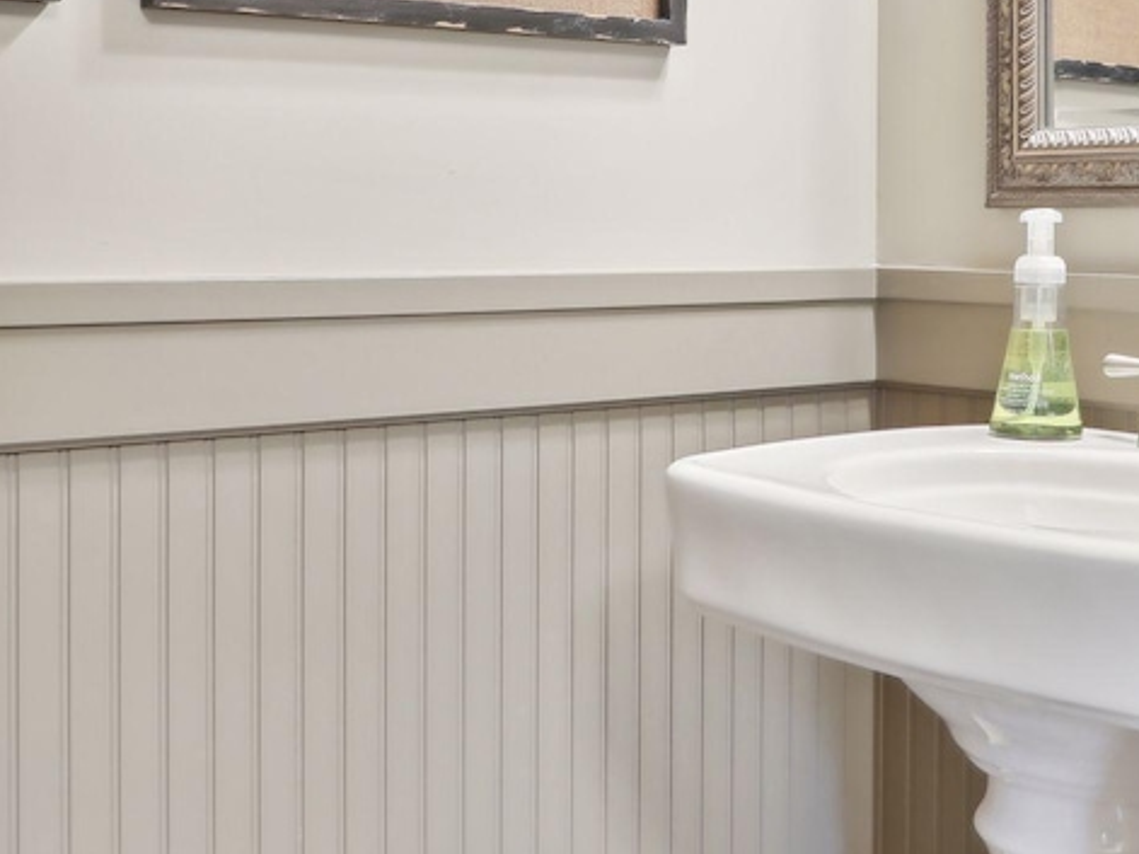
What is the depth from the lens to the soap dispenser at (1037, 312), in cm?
143.9
